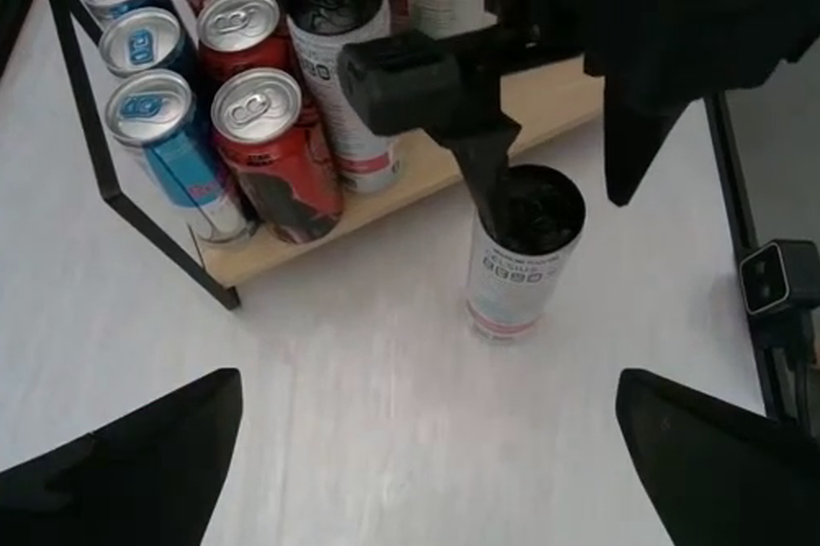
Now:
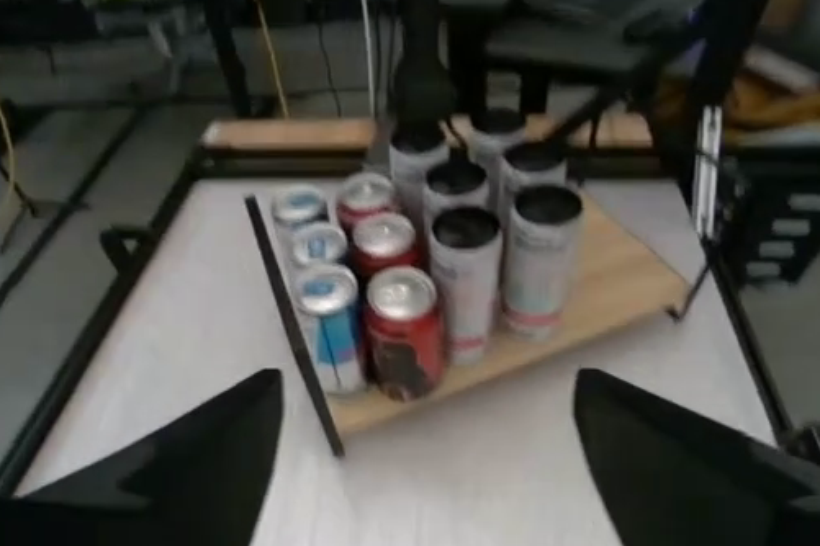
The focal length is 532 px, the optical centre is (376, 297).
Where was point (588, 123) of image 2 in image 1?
out of view
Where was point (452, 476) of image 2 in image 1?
[362, 321]
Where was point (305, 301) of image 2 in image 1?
[123, 127]
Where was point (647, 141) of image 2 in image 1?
out of view
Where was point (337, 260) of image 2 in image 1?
[171, 63]
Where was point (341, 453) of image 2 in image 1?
[236, 304]
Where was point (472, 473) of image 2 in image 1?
[385, 316]
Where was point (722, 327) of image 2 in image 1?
[696, 122]
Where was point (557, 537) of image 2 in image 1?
[476, 380]
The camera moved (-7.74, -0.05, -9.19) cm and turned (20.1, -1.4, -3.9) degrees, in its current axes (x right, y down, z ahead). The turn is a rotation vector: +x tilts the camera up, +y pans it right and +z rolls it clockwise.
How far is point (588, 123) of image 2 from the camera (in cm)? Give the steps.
In image 1: out of view, so can't triangulate
Estimated depth ≈ 69.0 cm
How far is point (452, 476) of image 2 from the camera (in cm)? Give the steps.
In image 1: (362, 321)
Lens distortion: small
Without the rotation = (362, 321) rotated by (-20.1, 1.4, 3.9) degrees = (366, 518)
Disparity in x = 366 - 452 = -86 px
Pixels from centre = 366 - 376 = -10 px
Depth = (focal length * move right - pixels from centre * move ahead) / disparity = (532 * (-7.74) - (-10) * (-9.19)) / (-86) = (-4117.68 - 91.9) / (-86) = -4209.58 / (-86) = 48.9 cm
